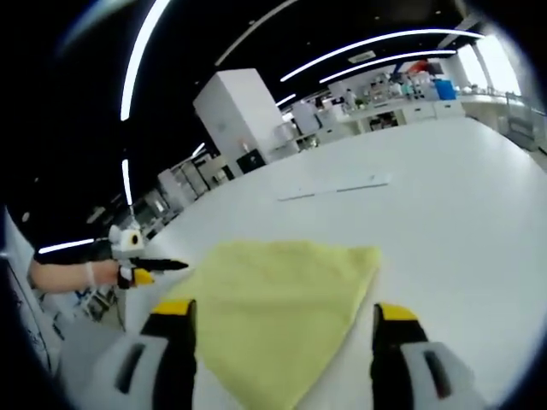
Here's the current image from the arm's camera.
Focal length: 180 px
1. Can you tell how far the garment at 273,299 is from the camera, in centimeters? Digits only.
18.9
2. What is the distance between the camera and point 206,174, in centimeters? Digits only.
584.9
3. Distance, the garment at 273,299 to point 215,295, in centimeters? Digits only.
10.3
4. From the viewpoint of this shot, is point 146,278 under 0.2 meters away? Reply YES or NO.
NO
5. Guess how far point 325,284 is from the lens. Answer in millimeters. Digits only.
176
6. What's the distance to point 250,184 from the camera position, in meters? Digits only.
0.889
